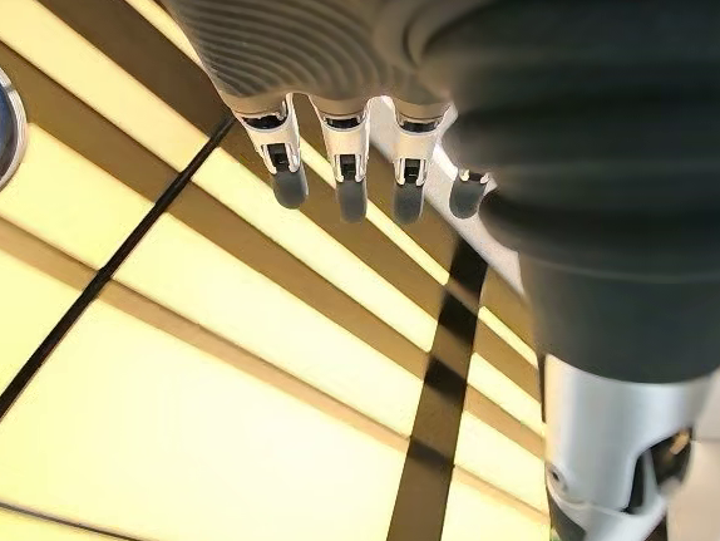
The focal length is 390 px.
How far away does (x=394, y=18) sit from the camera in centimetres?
6.8

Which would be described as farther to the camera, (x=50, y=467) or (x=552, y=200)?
(x=50, y=467)

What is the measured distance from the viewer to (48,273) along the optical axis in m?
0.200

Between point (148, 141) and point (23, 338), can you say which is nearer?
point (23, 338)

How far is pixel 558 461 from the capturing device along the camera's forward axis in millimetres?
74

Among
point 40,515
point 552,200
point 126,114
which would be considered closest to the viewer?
point 552,200

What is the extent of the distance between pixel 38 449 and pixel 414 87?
0.226 metres

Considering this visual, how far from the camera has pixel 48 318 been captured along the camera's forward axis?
196 mm

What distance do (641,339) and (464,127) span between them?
0.043m

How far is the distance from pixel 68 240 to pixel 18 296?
0.116 feet

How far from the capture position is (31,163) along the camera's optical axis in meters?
0.206

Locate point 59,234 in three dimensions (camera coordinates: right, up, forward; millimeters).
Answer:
(-154, 18, 206)

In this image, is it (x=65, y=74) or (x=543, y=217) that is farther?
(x=65, y=74)

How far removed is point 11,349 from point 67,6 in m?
0.204

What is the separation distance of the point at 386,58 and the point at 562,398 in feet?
0.233

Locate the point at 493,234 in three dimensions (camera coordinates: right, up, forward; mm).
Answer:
(20, 6, 60)

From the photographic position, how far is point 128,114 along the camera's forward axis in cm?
25.3

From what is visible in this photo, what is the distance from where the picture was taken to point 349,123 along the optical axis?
0.401 ft

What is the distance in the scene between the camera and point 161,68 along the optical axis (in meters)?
0.265

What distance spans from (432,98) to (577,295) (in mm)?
60

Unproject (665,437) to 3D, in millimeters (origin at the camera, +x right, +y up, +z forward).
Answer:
(50, -27, 63)

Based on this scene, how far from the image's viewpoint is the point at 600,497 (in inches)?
2.99

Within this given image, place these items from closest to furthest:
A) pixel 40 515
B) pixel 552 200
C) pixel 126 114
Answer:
pixel 552 200, pixel 40 515, pixel 126 114
